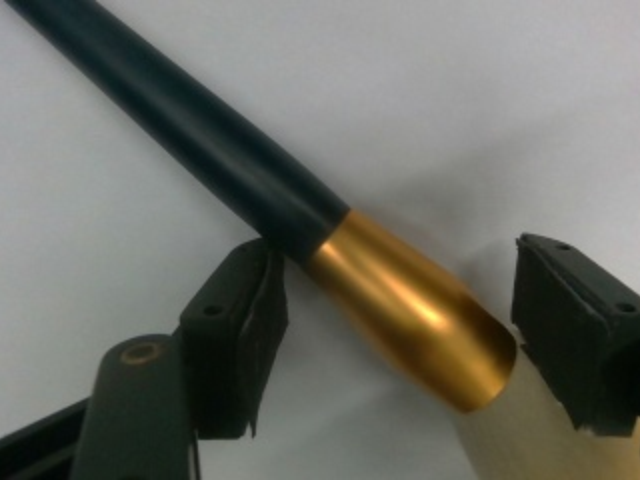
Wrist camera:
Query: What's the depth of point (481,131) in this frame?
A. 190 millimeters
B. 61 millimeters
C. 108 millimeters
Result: C
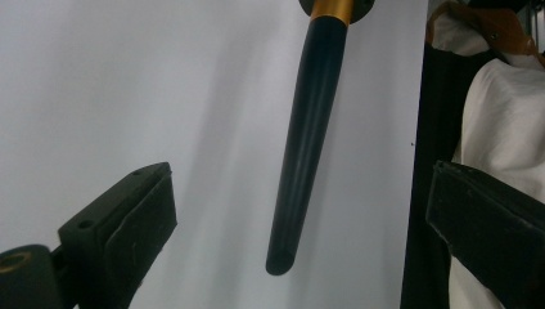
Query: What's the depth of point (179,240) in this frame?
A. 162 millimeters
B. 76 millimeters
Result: A
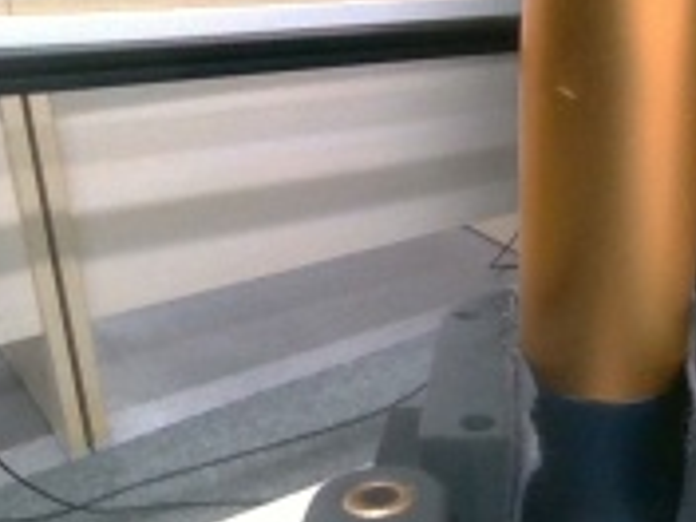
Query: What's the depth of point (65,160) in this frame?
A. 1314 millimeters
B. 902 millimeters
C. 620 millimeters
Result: A
